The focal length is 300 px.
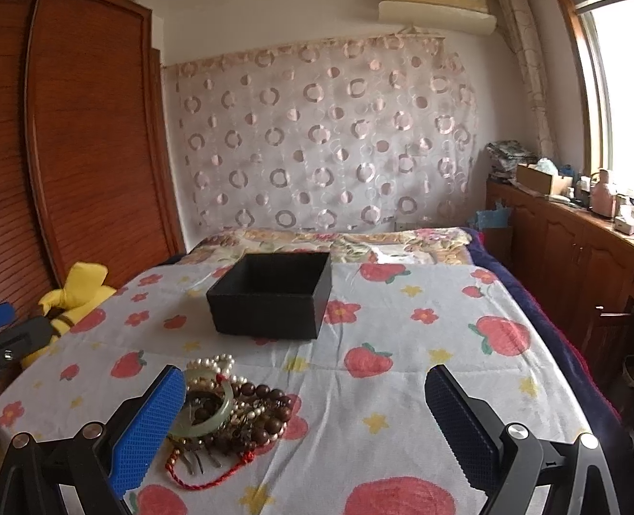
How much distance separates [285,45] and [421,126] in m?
1.144

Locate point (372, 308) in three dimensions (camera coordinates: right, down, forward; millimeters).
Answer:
(71, 64, 370)

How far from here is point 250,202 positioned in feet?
7.324

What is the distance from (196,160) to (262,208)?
2.213 ft

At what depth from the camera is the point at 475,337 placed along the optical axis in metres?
0.292

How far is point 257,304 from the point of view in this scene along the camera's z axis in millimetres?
307

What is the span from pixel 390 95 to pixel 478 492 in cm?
218.6

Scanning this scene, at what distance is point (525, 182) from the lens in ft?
4.782

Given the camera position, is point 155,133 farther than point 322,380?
Yes

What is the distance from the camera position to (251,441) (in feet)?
0.605

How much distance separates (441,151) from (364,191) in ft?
2.154

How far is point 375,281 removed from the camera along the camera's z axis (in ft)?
1.431

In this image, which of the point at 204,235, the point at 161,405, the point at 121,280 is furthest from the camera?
the point at 204,235

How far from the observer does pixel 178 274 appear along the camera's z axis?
52.4 centimetres

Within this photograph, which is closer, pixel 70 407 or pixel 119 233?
pixel 70 407

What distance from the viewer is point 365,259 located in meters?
1.140

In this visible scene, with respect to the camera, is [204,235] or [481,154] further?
[204,235]

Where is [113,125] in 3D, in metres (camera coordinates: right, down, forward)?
(-0.816, -0.567, 0.911)

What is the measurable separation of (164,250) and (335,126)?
1.408 metres

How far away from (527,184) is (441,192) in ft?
2.263

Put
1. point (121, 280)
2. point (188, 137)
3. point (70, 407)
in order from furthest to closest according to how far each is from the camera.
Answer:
point (188, 137)
point (121, 280)
point (70, 407)

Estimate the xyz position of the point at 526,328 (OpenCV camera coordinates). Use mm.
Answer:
(261, 80, 292)

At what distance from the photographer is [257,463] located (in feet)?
0.575
